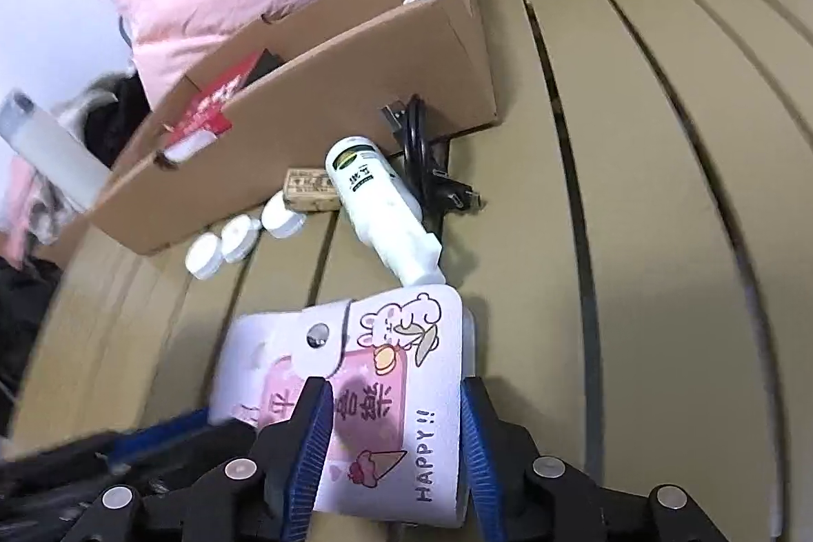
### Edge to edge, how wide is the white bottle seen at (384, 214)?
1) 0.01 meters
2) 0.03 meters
2

